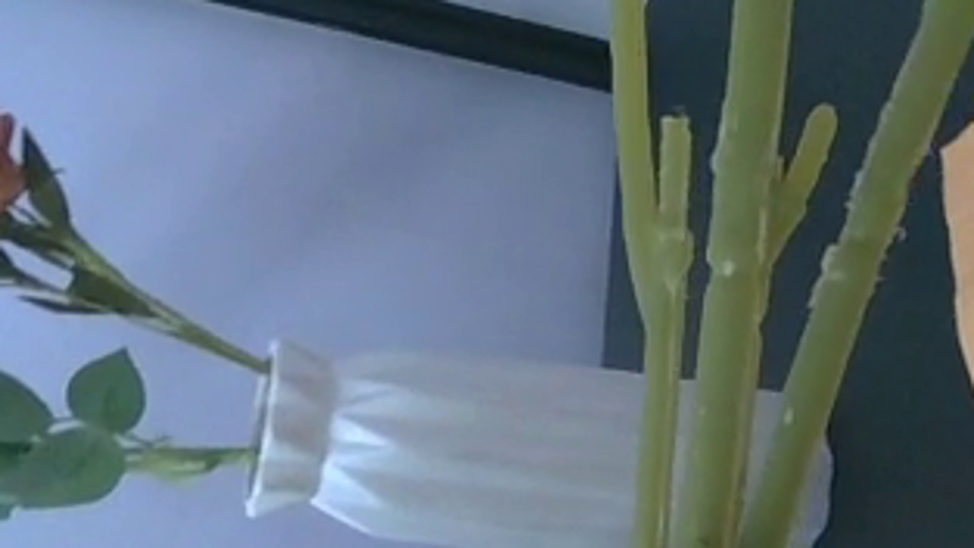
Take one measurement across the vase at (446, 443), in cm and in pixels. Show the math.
True span ≈ 7.4 cm
Edge pixels: (437, 544), (454, 358)
Span in the image = sqrt((454 - 437)^2 + (544 - 358)^2) = 187 px
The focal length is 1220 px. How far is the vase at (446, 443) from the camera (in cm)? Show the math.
Distance from the camera = focal length * true span / span in the image = 1220 * 7.4 / 187 = 48.3 cm
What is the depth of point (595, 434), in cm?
49.5
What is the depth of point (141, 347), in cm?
78.3
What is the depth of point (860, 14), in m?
0.57
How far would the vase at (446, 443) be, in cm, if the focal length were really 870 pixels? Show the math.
Distance from the camera = focal length * true span / span in the image = 870 * 7.4 / 187 = 34.4 cm
